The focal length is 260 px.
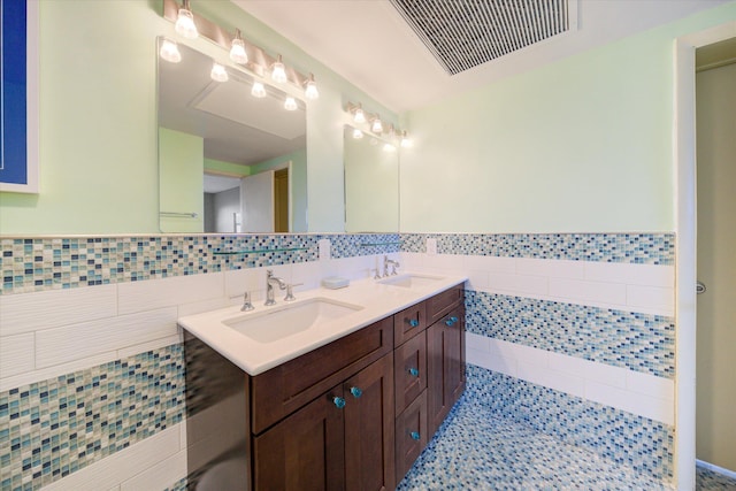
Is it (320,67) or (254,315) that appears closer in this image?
(254,315)

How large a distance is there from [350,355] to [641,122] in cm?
190

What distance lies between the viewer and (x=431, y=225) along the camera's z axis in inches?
84.7

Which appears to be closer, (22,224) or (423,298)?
(22,224)

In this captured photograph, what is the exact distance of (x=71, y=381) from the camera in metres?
0.81

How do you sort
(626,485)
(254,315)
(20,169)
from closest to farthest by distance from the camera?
(20,169) → (254,315) → (626,485)

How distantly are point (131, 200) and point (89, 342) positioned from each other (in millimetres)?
481

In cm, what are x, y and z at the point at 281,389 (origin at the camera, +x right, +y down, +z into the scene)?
(-25, 41, 74)

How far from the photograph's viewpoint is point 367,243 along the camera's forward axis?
6.44ft

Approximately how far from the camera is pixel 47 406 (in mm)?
772

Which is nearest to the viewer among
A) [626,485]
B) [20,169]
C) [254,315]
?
[20,169]

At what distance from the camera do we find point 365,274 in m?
1.92

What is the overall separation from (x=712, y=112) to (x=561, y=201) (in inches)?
31.9

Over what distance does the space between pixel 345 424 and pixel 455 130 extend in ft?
6.63

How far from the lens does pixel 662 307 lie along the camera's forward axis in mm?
1346

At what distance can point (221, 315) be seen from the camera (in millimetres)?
1063

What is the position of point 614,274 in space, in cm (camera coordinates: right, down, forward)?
(137, 16, 146)

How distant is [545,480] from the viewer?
134cm

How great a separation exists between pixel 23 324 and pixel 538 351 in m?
2.33

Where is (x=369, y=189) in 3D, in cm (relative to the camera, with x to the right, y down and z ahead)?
(1, -44, 205)

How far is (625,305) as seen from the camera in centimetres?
143

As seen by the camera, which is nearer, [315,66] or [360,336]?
[360,336]

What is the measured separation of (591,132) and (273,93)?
1801 millimetres
